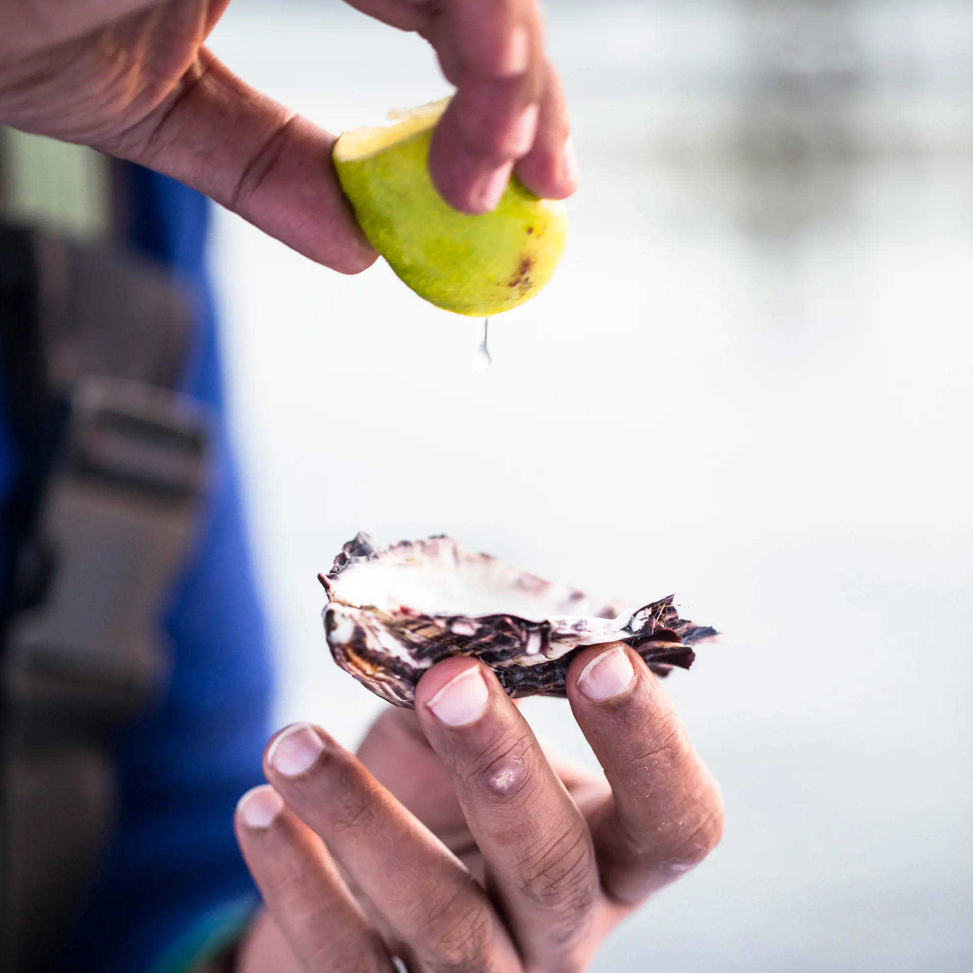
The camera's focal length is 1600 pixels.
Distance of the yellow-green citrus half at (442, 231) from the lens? Roughly 0.35 m
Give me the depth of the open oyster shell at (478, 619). Roughly 0.34 m
